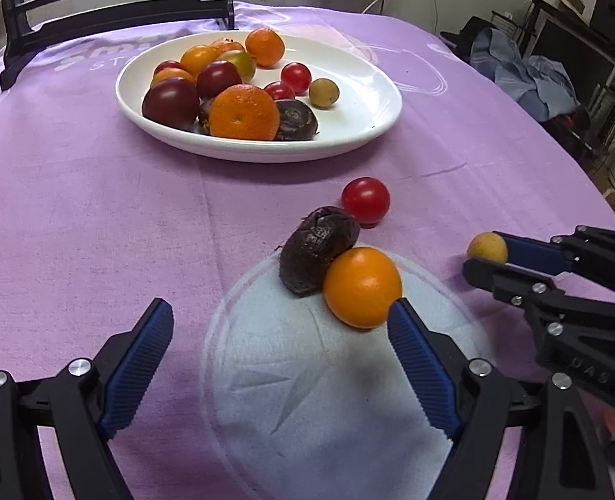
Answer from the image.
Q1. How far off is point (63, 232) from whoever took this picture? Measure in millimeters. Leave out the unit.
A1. 151

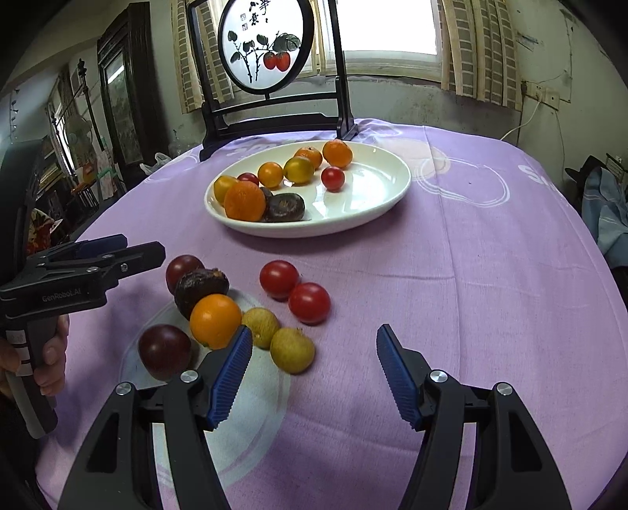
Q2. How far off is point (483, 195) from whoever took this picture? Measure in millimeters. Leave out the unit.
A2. 251

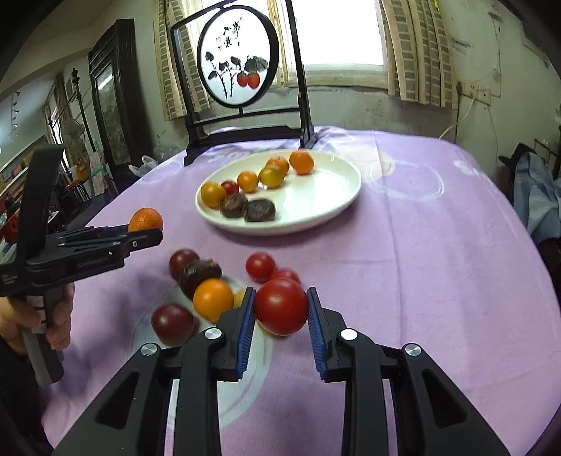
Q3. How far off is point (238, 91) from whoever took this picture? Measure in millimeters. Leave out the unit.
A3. 443

